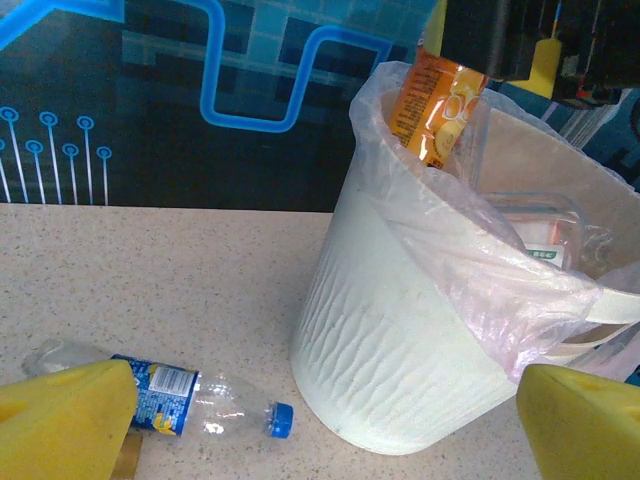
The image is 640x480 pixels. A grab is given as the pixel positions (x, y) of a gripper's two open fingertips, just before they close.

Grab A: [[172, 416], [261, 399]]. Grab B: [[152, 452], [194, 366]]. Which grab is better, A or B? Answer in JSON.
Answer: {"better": "B", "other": "too_narrow"}

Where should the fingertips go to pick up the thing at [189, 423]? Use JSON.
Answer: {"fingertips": [[203, 443], [226, 374]]}

